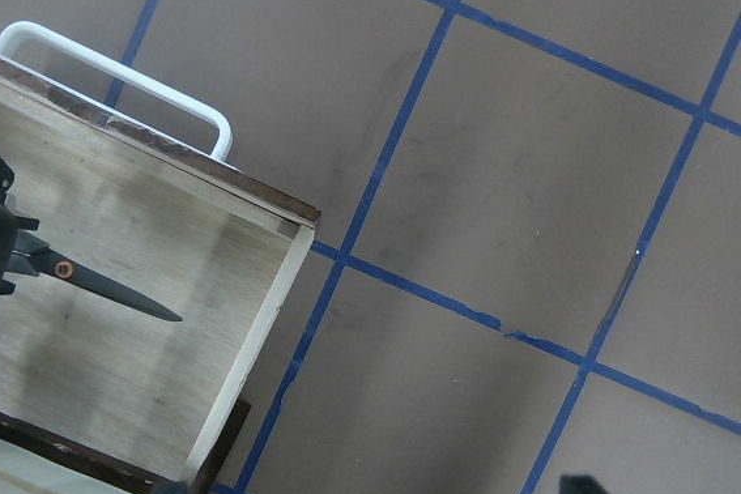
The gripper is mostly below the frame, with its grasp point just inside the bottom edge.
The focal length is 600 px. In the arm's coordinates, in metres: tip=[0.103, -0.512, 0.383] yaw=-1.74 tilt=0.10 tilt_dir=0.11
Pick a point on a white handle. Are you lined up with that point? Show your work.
White handle: pixel (18, 33)
Going straight down, the gripper lands at: (352, 333)
Offset right in the picture: about -0.220 m
Offset up in the picture: about 0.218 m
Picture right, in the arm's axes = (cos(yaw), sin(yaw)) = (cos(-1.74), sin(-1.74)) = (-0.168, -0.986)
Picture up, in the arm's axes = (-sin(yaw), cos(yaw)) = (0.986, -0.168)
Move = offset right * picture right + offset up * picture up = -0.220 * (-0.168, -0.986) + 0.218 * (0.986, -0.168) = (0.252, 0.180) m
Target = tip + move = (0.103, -0.512) + (0.252, 0.180) = (0.355, -0.332) m
Distance to move = sqrt(0.252^2 + 0.180^2) = 0.310 m
Lined up (within 0.02 m)? 0.310 >= 0.02, so no
